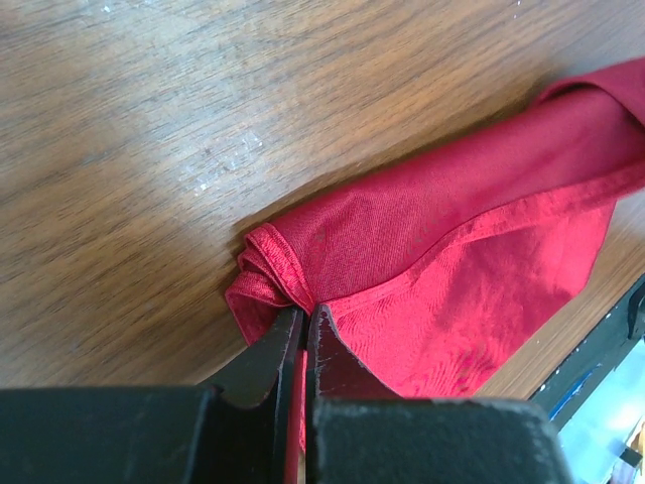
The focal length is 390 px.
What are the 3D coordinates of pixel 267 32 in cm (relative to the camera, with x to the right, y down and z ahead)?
(-1.8, -6.2, 11.3)

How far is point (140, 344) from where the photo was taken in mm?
125

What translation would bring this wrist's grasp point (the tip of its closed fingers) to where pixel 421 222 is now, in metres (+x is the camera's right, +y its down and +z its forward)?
(0.046, -0.034, 0.013)

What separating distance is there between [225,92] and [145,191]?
3.6 cm

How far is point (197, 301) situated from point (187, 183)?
0.133 feet

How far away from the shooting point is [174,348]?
133 mm

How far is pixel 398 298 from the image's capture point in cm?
17.5

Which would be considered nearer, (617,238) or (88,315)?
(88,315)

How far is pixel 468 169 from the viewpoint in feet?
0.548

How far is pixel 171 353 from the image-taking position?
133 millimetres

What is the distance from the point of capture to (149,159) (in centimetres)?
10.7

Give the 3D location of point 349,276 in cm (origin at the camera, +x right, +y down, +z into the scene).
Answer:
(0.8, 1.2, 15.0)

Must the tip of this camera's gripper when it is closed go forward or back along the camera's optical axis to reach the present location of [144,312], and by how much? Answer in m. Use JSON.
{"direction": "back", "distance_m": 0.026}

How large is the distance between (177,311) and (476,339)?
16.5cm

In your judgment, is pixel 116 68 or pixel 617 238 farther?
pixel 617 238

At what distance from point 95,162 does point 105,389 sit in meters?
0.086

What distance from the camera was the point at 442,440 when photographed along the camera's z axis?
31mm

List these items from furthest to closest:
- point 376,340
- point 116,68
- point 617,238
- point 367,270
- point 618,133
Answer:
point 617,238
point 618,133
point 376,340
point 367,270
point 116,68

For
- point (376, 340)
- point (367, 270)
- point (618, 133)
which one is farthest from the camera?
point (618, 133)

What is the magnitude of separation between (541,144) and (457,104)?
50 millimetres

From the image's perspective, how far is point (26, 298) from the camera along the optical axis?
0.103m

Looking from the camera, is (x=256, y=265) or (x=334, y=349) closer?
(x=334, y=349)

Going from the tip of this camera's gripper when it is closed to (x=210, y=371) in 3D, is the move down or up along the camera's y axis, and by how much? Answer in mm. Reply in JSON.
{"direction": "down", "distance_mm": 22}

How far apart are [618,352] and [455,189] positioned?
44.1 cm

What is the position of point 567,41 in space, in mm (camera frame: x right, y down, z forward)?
(121, -103, 197)

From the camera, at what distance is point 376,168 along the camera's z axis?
0.155 m

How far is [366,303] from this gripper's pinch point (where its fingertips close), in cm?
2.4
